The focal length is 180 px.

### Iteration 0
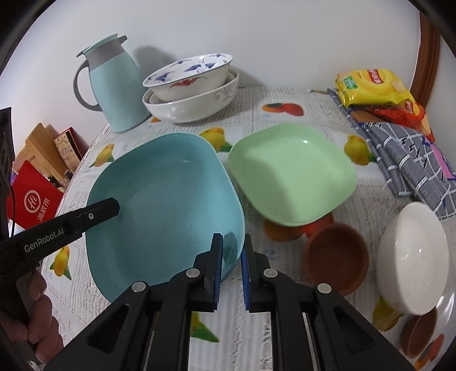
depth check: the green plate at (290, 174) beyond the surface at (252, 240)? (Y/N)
Y
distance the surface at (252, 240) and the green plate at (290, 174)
about 0.100 metres
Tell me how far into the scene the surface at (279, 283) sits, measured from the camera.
about 0.068 metres

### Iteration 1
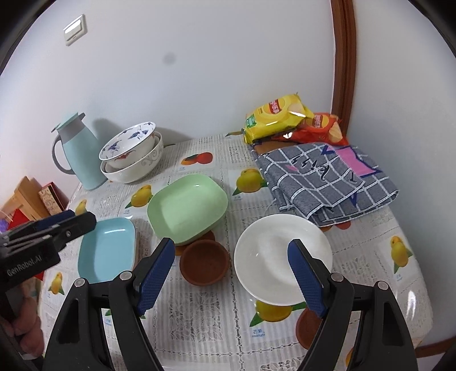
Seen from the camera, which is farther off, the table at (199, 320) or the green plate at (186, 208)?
the green plate
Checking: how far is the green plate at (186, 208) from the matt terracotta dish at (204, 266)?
about 0.130 metres
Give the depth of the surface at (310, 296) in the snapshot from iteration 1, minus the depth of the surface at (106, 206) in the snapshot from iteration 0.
-0.062 metres

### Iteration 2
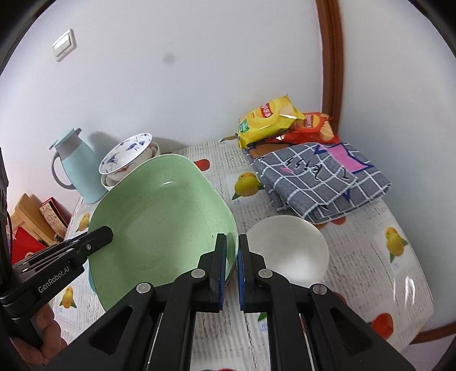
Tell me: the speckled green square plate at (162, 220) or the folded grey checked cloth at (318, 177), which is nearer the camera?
the speckled green square plate
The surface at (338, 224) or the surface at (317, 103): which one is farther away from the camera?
the surface at (317, 103)
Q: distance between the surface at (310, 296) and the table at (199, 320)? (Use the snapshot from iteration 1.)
about 0.192 metres
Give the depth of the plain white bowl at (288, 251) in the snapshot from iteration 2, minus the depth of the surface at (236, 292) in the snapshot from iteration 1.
0.036 metres
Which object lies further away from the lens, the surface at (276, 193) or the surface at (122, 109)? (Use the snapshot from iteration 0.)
the surface at (122, 109)
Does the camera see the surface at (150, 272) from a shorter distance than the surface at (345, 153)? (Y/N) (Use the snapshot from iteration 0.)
Y
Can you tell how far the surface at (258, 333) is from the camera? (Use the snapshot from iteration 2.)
about 0.188 metres
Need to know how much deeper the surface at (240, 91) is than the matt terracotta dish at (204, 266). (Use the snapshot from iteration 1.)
about 0.213 metres
